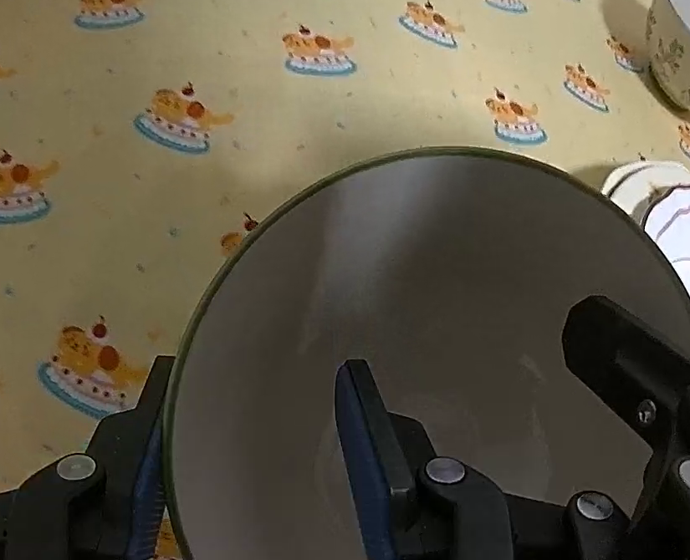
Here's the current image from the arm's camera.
(1) What's the z-distance of the point at (x=579, y=459) from the camera?
Solution: 129 millimeters
(2) What's the z-distance of the point at (x=52, y=400) from the camera?
Solution: 165 millimeters
(3) What's the z-distance of the point at (x=418, y=163) from the camera?
Solution: 117 millimeters
(4) What's the z-distance of the point at (x=661, y=98) from the camera?
Solution: 329 millimeters
(5) What's the z-distance of the point at (x=488, y=110) from the camera?
Solution: 265 millimeters
(6) What's the z-distance of the point at (x=558, y=53) from the camera?
Solution: 304 millimeters
(7) Compute the norm of the vector from the point at (x=558, y=53) to the point at (x=52, y=400).
Solution: 351 millimeters
